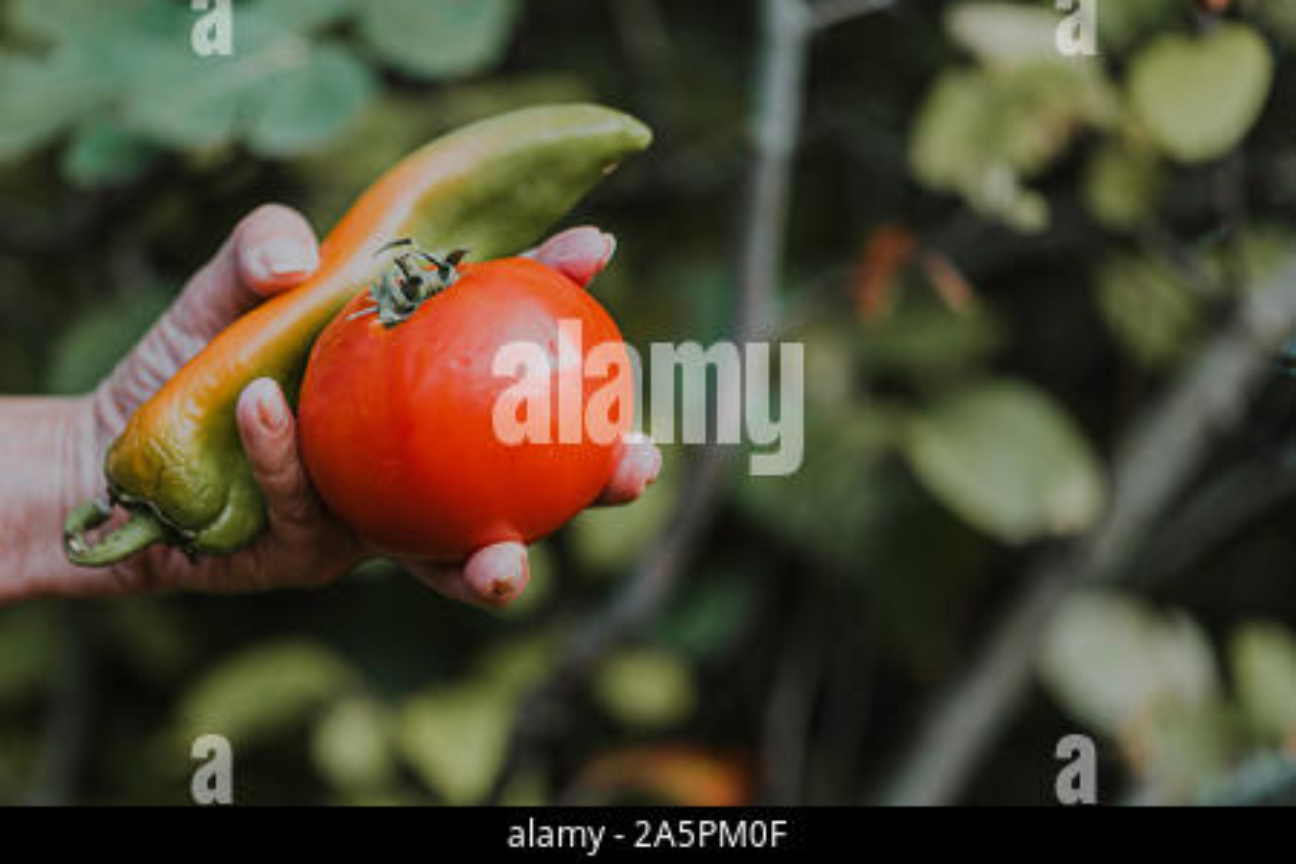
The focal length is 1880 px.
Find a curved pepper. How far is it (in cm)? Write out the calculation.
Location: (277, 335)
Edge pixels: (70, 560), (583, 105)
Span in the image = √((583 − 70)² + (560 − 105)²) = 686 px
Real span ≈ 16.6 cm
Depth = focal length × real span ÷ span in the image = 1880 × 16.6 ÷ 686 = 45.5 cm
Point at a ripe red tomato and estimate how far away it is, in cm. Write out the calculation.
Location: (444, 416)
Edge pixels: (318, 488), (617, 329)
Span in the image = √((617 − 318)² + (488 − 329)²) = 339 px
Real span ≈ 7.6 cm
Depth = focal length × real span ÷ span in the image = 1880 × 7.6 ÷ 339 = 42.1 cm
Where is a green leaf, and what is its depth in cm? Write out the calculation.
Location: (1006, 462)
Edge pixels: (914, 419), (1101, 505)
Span in the image = √((1101 − 914)² + (505 − 419)²) = 206 px
Real span ≈ 8.3 cm
Depth = focal length × real span ÷ span in the image = 1880 × 8.3 ÷ 206 = 75.7 cm
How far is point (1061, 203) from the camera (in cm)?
83.4
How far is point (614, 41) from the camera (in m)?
0.90
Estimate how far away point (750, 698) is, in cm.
89.5
